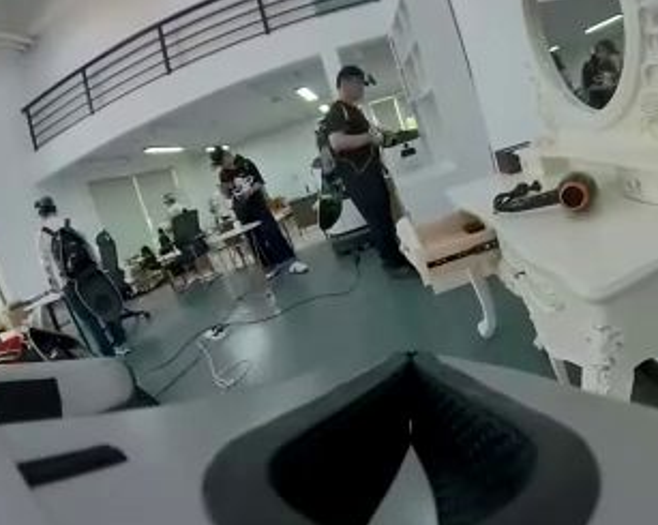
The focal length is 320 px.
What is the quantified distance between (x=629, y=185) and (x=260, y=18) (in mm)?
4539

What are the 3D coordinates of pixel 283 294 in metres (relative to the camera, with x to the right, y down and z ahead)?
(-0.415, 0.297, 3.104)

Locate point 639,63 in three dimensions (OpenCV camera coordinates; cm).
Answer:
(64.4, -40.8, 39.5)

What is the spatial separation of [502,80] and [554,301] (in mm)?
1185

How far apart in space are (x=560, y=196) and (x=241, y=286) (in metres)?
3.620

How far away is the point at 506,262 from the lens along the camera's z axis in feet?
2.566

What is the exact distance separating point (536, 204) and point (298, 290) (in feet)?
8.500

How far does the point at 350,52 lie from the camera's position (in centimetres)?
368.3

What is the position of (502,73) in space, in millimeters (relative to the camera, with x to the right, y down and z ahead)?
(751, -839, 1141)

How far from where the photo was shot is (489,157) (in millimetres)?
1667

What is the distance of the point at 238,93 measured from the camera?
421.7 centimetres

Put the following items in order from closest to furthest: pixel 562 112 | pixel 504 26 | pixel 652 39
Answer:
pixel 652 39 < pixel 562 112 < pixel 504 26

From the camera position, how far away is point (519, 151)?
3.295ft

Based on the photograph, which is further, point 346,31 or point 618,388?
point 346,31

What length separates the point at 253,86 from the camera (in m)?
4.135

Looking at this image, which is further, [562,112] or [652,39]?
[562,112]

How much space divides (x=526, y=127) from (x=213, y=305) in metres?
3.313

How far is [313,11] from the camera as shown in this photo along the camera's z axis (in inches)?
135.27

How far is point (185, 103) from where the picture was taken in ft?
13.206

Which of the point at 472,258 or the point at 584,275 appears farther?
the point at 472,258

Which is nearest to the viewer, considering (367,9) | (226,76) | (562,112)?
(562,112)

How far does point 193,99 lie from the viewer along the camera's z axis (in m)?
3.985

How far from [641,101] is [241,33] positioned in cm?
452.4
